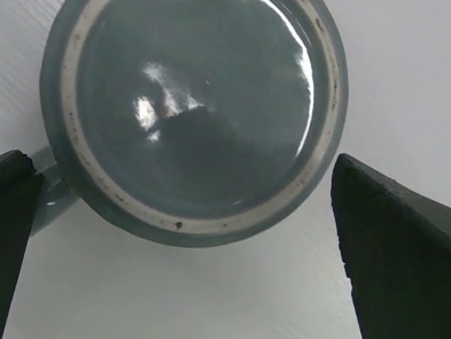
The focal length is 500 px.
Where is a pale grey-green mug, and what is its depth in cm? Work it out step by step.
Location: (195, 87)
Edge pixels: (41, 69), (346, 107)
Span in pixels = √((346 − 41)² + (107 − 69)²) = 307 px
Physical span ≈ 9.9 cm
Distance = focal length × physical span / span in pixels = 500 × 9.9 / 307 = 16.1 cm
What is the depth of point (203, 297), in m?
0.25
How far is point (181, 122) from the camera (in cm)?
15.6
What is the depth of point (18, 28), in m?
0.22
